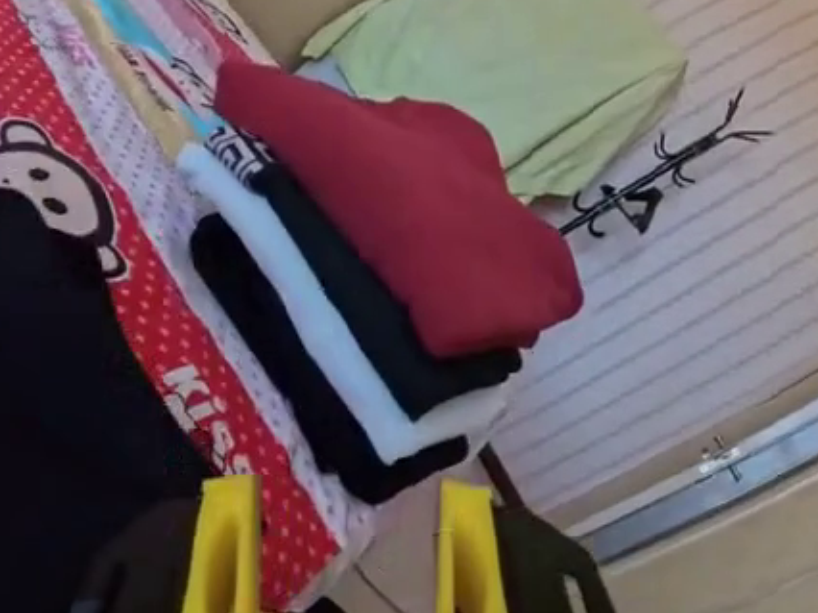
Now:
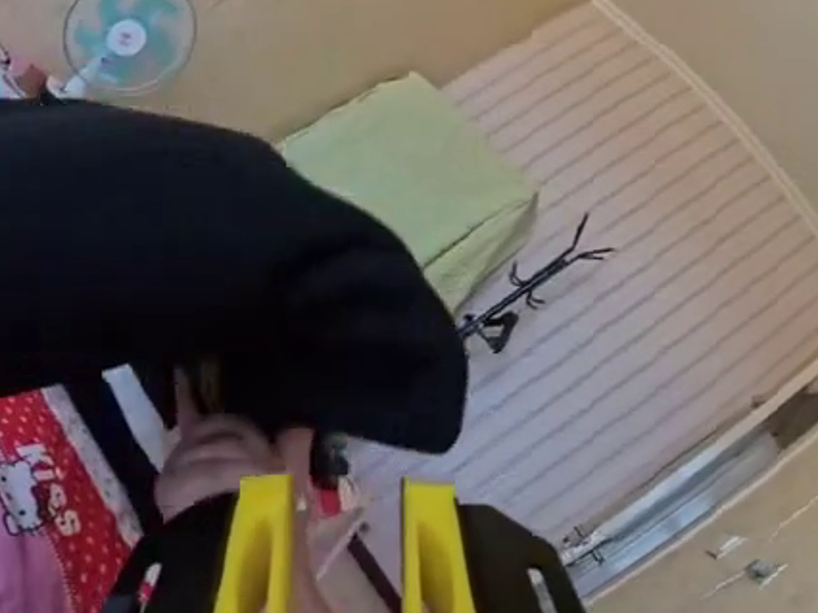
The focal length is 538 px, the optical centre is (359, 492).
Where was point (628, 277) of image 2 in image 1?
[780, 165]
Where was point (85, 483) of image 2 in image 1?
[247, 414]
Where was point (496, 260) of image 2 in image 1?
[641, 127]
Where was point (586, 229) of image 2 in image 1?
[739, 106]
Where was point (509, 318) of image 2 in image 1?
[653, 194]
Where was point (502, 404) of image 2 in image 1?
[642, 285]
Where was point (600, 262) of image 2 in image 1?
[751, 143]
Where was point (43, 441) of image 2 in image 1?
[189, 362]
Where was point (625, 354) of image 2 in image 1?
[771, 248]
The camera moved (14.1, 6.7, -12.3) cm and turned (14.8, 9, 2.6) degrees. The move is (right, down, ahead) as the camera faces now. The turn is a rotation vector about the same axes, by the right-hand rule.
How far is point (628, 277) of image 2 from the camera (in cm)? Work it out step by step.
In image 1: (780, 165)
Lens distortion: too large to triangulate
Depth ≈ 234.3 cm
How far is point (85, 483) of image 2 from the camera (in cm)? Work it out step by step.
In image 1: (247, 414)
Lens distortion: too large to triangulate
Depth ≈ 56.8 cm
